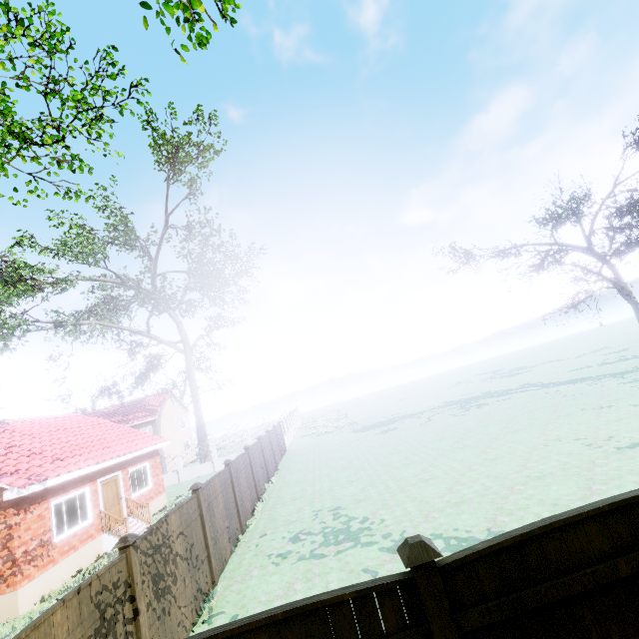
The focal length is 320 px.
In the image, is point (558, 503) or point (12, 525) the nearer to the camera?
point (558, 503)

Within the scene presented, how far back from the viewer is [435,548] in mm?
2799

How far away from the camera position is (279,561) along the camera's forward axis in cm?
873

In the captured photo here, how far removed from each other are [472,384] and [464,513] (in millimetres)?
34275

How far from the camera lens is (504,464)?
35.9 feet

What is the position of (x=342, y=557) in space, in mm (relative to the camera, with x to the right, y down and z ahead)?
(588, 5968, 8008)

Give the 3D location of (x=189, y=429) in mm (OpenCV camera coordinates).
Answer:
(-19002, 16089, 46594)

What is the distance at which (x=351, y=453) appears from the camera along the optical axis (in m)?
19.3

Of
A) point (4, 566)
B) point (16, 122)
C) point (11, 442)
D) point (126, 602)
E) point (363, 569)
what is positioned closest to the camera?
point (126, 602)

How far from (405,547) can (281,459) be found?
2302cm

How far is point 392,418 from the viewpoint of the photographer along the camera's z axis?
2858 cm

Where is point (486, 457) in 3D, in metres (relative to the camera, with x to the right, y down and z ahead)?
(6.34, 5.24, 12.11)

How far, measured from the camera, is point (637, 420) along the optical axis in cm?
1146

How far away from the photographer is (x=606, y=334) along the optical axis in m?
56.3

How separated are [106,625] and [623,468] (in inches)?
464

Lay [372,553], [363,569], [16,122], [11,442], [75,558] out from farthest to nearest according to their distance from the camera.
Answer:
1. [11,442]
2. [75,558]
3. [16,122]
4. [372,553]
5. [363,569]

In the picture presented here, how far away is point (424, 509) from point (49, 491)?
1352 cm

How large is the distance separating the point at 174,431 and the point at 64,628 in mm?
42281

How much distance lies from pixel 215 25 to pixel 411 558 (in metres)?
8.89

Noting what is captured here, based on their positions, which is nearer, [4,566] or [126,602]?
[126,602]

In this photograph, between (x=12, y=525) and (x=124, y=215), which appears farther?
(x=124, y=215)

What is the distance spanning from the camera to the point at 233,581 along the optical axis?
8.38m

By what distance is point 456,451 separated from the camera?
13.9 meters
